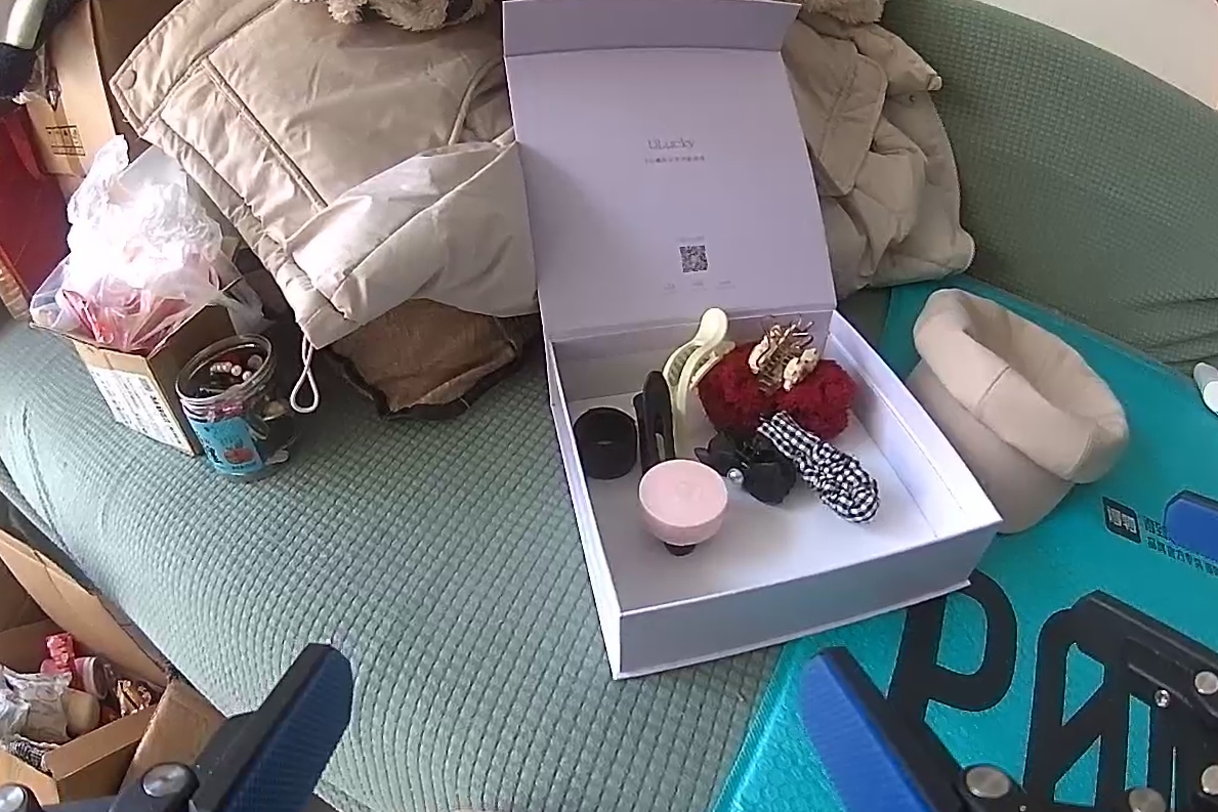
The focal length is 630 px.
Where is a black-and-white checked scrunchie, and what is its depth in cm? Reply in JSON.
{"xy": [824, 467], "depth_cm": 41.8}
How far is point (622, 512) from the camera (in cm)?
43.7
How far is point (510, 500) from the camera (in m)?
0.454
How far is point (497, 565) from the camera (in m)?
0.412
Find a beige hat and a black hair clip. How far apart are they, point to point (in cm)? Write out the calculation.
Beige hat: pixel (1029, 416), depth ≈ 37.5 cm
Black hair clip: pixel (744, 458), depth ≈ 43.7 cm
Gap across the image ≈ 21.4 cm
Depth gap = 43.7 - 37.5 = 6.2 cm
Total distance = √(gap across the image² + depth gap²) = √(21.4² + 6.2²) = 22.3 cm
